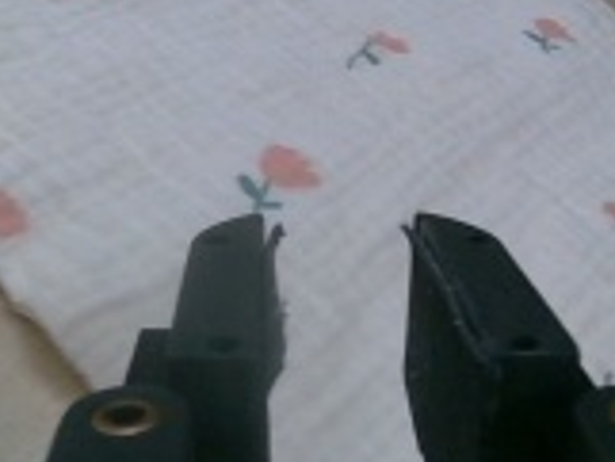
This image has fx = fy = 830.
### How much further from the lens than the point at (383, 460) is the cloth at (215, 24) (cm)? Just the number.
8.9

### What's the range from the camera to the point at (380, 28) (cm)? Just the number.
29.1

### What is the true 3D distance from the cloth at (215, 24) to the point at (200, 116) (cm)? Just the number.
4.7

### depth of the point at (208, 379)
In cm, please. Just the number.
7.5

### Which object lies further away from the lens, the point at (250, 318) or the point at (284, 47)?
point at (284, 47)

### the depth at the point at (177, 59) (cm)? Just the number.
24.2

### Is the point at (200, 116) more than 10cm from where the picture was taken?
yes

